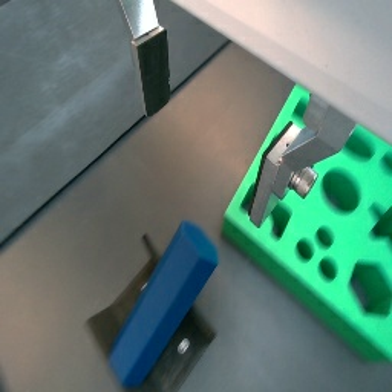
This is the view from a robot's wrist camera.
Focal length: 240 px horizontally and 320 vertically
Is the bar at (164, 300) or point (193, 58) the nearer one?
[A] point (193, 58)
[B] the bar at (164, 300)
B
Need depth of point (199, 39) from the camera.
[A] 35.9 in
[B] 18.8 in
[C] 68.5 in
B
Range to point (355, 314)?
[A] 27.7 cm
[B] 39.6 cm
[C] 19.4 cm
A
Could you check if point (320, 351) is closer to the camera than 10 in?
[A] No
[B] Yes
A
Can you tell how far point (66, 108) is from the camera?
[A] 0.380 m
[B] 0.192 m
A
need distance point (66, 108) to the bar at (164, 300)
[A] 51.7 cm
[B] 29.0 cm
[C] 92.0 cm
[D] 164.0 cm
B
